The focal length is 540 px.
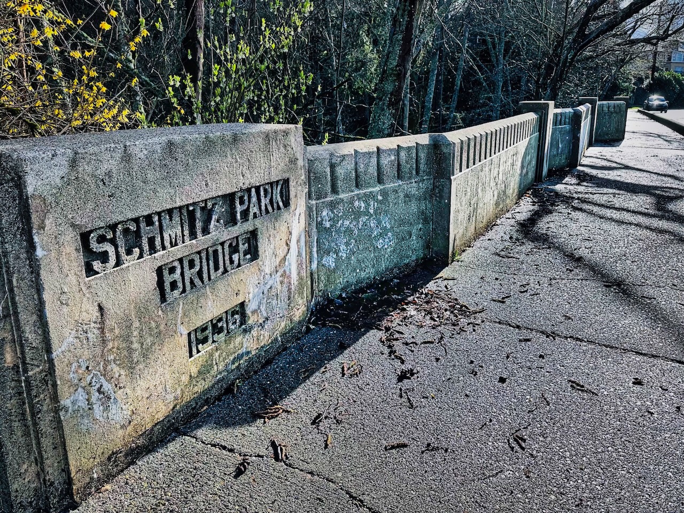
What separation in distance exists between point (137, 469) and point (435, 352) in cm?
195

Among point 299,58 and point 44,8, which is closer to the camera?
point 44,8

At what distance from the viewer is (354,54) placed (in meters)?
14.7

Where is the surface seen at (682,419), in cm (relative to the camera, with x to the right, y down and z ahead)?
(178, 85, 281)

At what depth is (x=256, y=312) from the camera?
3238 millimetres

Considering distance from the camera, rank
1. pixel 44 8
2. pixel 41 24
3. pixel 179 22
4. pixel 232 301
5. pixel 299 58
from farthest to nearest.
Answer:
pixel 299 58, pixel 179 22, pixel 41 24, pixel 44 8, pixel 232 301

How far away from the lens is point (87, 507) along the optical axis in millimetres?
2182

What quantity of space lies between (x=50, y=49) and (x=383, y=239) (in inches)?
163

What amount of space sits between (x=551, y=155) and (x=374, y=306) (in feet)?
27.9

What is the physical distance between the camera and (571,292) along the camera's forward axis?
4.66 meters

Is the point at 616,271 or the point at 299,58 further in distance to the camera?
the point at 299,58

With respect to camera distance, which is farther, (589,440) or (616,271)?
(616,271)

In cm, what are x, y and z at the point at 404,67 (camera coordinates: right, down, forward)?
(104, -314, 895)

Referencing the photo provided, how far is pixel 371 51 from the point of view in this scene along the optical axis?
1456 centimetres

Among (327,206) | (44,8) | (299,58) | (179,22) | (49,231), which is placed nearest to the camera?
(49,231)

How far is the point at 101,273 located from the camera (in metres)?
2.19

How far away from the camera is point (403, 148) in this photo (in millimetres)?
4555

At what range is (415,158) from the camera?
473cm

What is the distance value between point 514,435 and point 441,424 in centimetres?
36

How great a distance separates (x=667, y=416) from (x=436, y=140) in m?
2.90

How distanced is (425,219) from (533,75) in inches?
612

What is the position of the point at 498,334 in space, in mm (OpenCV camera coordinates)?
(1112, 557, 3834)

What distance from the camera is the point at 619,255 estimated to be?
18.8ft
